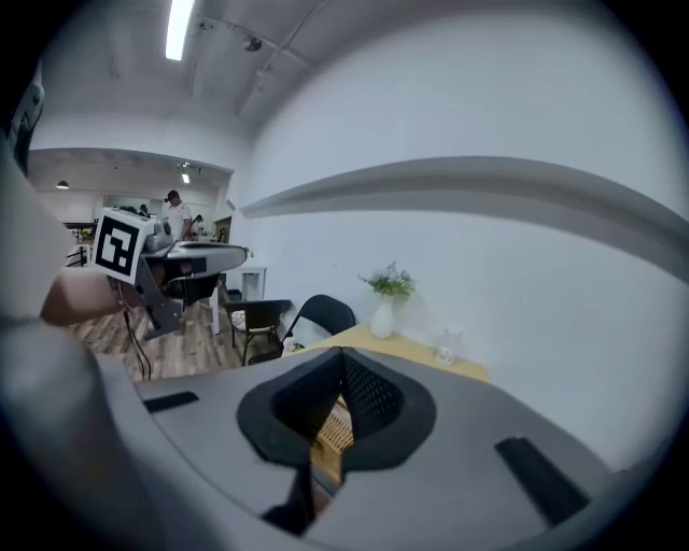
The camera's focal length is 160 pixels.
What is the depth value of pixel (317,269)?
[A] 232.1 cm
[B] 55.7 cm
[C] 473.9 cm
[D] 113.7 cm
D
Do you think pixel (437,340) or pixel (278,278) is closer to the camera?
[A] pixel (278,278)
[B] pixel (437,340)
B
Tell me whether pixel (300,183) is closer to the camera than pixel (390,266).
[A] No
[B] Yes
A
Looking at this photo, what's the depth of pixel (427,221)?
[A] 29.8 cm
[B] 65.1 cm
B
I'd like to know the distance between pixel (390,266) and pixel (437,340).
[A] 371.4 cm
[B] 38.4 cm
[C] 81.8 cm
[D] 174.3 cm
B
